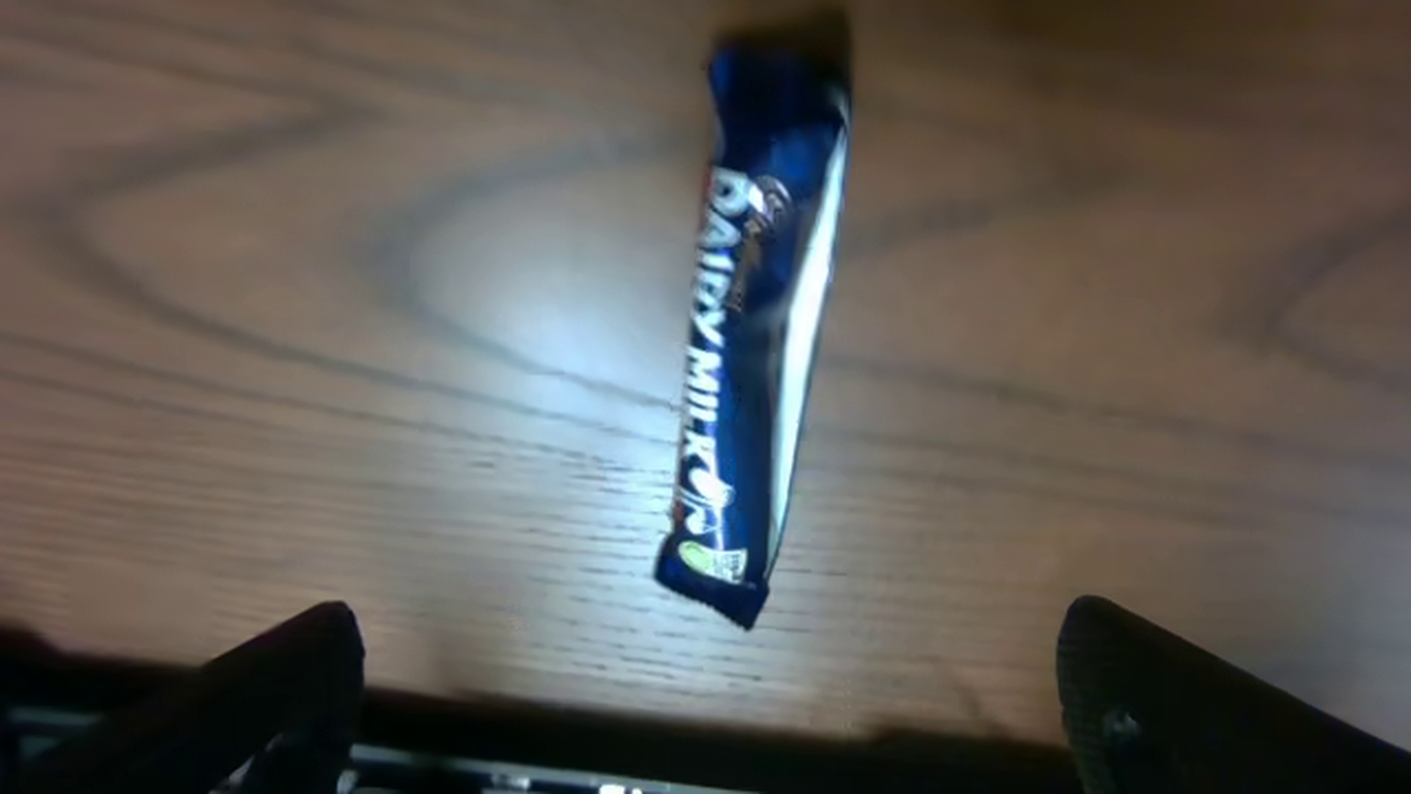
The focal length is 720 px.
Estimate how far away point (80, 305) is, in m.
0.21
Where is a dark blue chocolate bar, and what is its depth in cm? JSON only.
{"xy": [781, 100], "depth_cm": 15.8}
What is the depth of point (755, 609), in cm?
20.3
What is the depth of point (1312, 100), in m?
0.17
